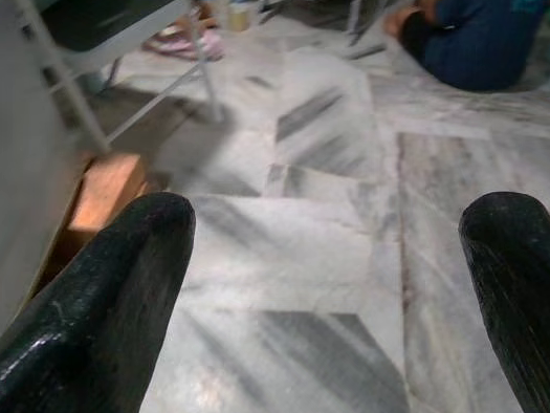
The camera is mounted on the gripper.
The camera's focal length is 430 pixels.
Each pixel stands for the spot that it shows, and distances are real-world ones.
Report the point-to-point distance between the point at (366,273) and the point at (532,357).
36.1 in.
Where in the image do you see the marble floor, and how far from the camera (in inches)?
(303,251), 39.2 in
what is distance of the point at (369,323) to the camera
35.0 in.
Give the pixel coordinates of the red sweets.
I can't spot any red sweets.
